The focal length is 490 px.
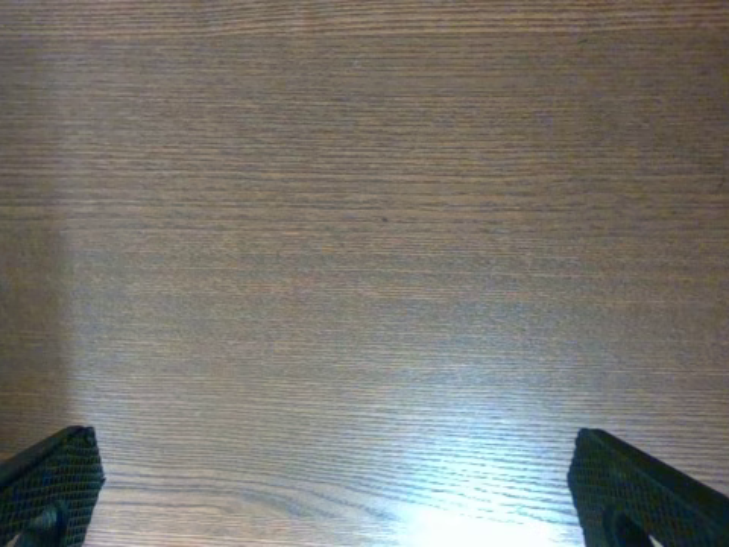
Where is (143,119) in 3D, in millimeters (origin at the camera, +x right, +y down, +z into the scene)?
(-121, -85, 261)

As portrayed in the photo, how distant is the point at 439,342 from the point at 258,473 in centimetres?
13.2

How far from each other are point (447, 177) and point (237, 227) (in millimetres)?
117

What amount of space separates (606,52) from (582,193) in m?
0.07

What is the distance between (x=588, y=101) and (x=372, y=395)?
0.20 meters

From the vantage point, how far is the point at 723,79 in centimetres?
26.2

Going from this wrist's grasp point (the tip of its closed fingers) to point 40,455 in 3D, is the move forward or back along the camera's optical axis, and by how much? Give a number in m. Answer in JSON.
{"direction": "back", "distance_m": 0.020}

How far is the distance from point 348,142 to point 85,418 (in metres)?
0.22

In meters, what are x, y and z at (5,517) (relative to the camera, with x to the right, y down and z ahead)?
(-0.051, 0.035, 0.066)

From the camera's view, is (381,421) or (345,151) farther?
(381,421)

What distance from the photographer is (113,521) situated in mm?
292

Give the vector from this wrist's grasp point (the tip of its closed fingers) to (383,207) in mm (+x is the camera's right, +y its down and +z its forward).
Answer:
(17, -70, 174)

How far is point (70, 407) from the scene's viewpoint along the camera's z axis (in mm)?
282

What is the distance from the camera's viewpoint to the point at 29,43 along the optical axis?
0.26 m

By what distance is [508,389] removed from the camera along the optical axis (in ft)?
0.93

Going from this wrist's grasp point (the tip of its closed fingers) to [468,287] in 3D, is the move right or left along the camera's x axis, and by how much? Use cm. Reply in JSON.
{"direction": "right", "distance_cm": 6.4}

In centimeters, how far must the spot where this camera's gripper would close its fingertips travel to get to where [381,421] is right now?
19.8

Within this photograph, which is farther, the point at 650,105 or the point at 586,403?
the point at 586,403

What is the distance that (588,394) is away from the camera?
0.28 meters

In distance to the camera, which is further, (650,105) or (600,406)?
(600,406)

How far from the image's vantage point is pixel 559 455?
28.9cm

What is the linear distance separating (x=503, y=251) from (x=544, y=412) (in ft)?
0.31

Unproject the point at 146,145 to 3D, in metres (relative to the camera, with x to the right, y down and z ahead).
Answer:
(-0.120, -0.071, 0.263)

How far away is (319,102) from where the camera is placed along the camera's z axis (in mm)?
261

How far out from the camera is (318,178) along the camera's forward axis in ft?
0.87
